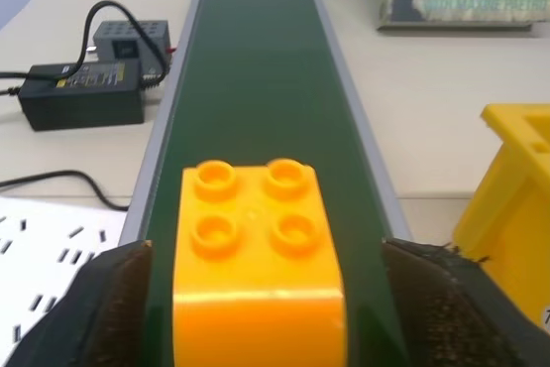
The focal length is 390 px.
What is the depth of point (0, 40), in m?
0.42
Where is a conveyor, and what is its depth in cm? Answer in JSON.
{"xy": [256, 66], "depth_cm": 20.7}
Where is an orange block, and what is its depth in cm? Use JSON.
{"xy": [259, 288], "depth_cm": 7.7}
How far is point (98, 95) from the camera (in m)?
0.28
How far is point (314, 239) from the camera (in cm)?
8.2
